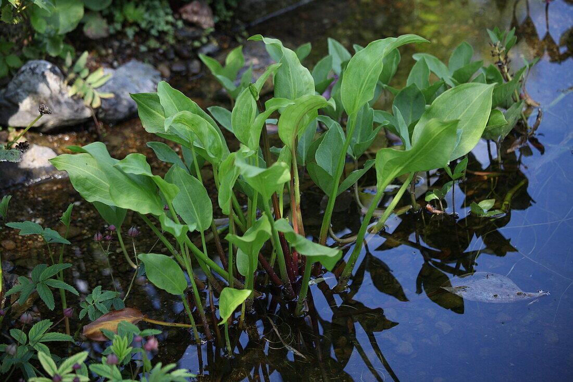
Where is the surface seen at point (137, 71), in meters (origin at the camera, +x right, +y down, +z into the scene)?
(-1.08, -0.86, 3.46)

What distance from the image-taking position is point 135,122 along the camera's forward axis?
316 centimetres

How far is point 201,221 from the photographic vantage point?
1534 mm

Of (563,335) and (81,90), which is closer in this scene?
(563,335)

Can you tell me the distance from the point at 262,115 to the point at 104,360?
0.80 m

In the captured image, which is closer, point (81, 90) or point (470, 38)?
point (81, 90)

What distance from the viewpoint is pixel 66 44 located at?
11.3 feet

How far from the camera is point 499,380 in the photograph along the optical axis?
4.78ft

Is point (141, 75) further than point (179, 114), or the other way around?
point (141, 75)

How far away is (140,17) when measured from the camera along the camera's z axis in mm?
3789

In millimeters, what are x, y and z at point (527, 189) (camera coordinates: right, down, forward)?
(1123, -5, 2230)

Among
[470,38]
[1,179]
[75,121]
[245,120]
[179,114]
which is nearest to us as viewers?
[179,114]

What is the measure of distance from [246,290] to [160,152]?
2.35 ft

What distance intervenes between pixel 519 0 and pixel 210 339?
3.90 meters

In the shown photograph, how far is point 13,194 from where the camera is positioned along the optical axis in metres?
2.51

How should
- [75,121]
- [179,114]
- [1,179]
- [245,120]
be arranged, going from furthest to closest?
[75,121], [1,179], [245,120], [179,114]

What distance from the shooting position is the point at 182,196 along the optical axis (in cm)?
152

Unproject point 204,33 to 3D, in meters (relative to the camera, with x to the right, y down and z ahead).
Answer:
(-0.69, -1.32, 4.01)

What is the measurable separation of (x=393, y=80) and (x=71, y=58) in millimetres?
2156

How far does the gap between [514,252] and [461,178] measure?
1.74 feet

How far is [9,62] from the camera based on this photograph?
9.66 ft

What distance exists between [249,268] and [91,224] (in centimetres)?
110

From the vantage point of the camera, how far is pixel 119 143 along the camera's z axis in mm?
2939
